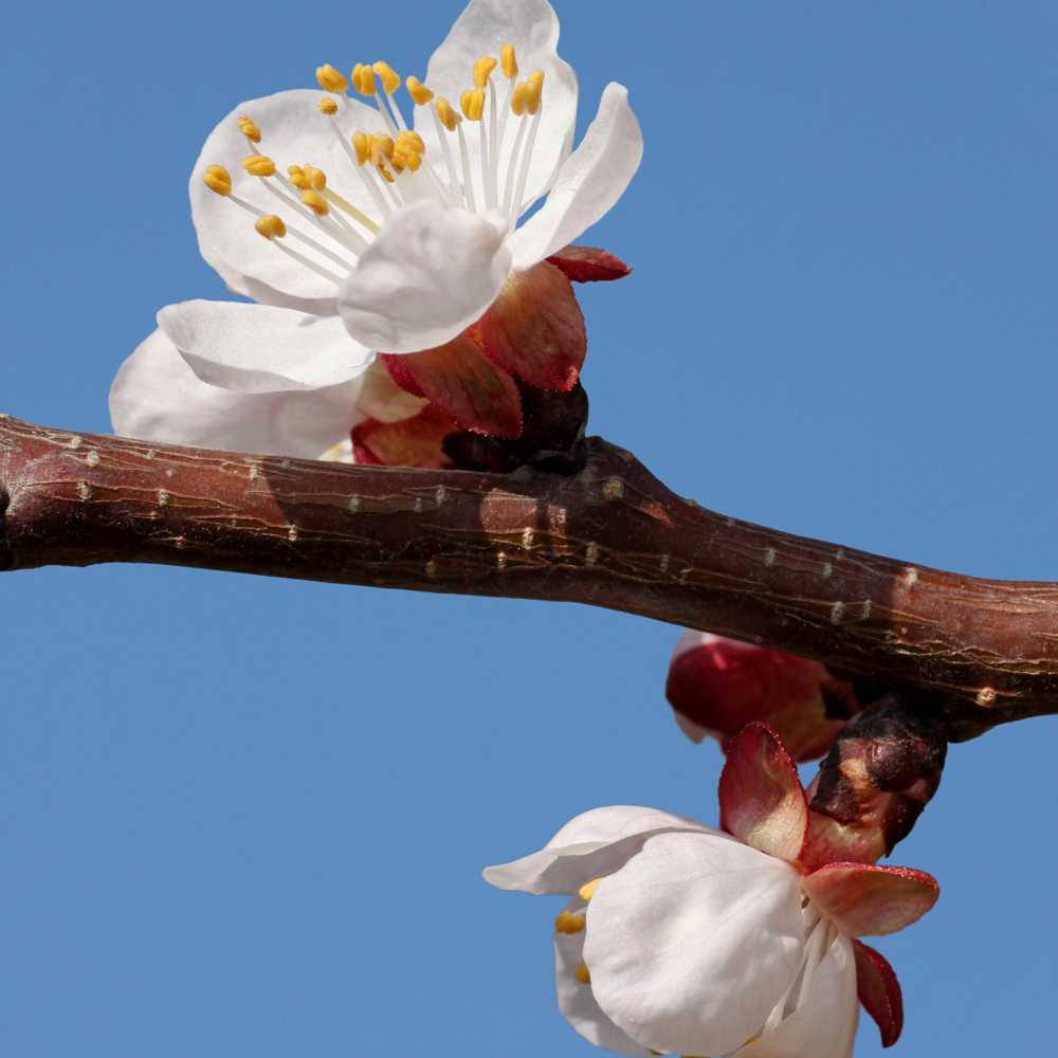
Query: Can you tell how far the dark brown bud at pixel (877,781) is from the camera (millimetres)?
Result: 77 millimetres
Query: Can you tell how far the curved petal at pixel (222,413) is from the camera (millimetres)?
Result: 82 millimetres
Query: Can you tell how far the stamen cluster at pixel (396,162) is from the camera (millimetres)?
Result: 76 millimetres
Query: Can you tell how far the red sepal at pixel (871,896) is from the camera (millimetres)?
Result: 75 millimetres
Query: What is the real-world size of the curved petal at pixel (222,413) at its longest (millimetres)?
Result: 11 millimetres
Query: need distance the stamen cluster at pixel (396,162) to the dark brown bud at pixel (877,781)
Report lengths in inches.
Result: 1.4 inches
